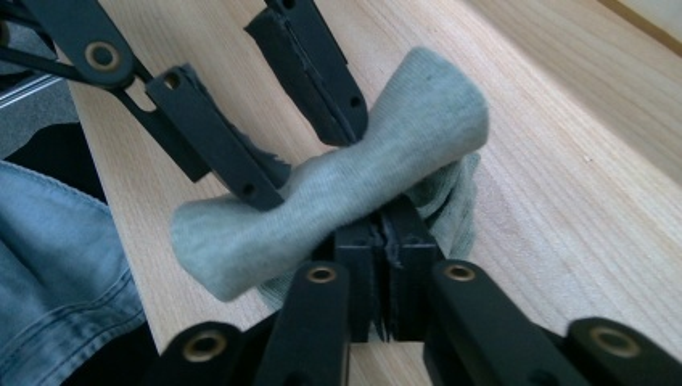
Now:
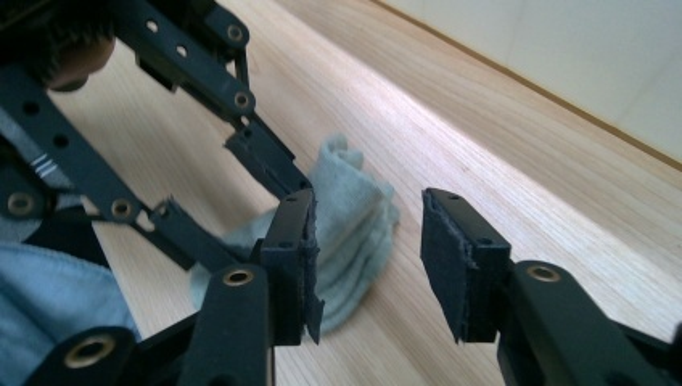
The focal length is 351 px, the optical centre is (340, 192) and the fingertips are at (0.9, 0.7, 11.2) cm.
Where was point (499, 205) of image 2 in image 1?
[633, 216]
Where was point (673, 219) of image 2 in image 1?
out of view
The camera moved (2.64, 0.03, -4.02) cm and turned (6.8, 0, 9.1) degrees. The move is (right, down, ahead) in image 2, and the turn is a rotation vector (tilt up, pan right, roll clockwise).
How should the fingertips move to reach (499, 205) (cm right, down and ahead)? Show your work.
In image 1: (633, 216)
Lens distortion: small
Without the rotation = (633, 216) rotated by (-6.8, 0, -9.1) degrees = (639, 211)
Shift in x = 639 − 499 = 140 px
Pixels from centre = 639 − 340 = 299 px
Depth = (focal length × move right − pixels from centre × move ahead) ÷ shift = (351 × 2.64 − 299 × (-4.02)) ÷ 140 = (926.64 − (-1201.98)) ÷ 140 = 2128.62 ÷ 140 = 15.2 cm
Right of the camera = (x − centre x) × depth ÷ focal length = (499 − 340) × 15.2 ÷ 351 = 6.9 cm
Down from the camera = (y − centre y) × depth ÷ focal length = (205 − 192) × 15.2 ÷ 351 = 0.6 cm
From the fingertips = (right, down, depth) − fingertips = (6.9, 0.6, 15.2) − (0.9, 0.7, 11.2) = (6.0, -0.1, 4.0) cm
Between the fingers? no
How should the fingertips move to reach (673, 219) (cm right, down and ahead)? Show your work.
In image 1: out of view, so can't triangulate
Depth by eye ≈ 13.7 cm
Right of the camera = (x − centre x) × depth ÷ focal length = (673 − 340) × 13.7 ÷ 351 = 13.0 cm
Down from the camera = (y − centre y) × depth ÷ focal length = (219 − 192) × 13.7 ÷ 351 = 1.1 cm
From the fingertips = (right, down, depth) − fingertips = (13.0, 1.1, 13.7) − (0.9, 0.7, 11.2) = (12.1, 0.4, 2.5) cm
Between the fingers? no
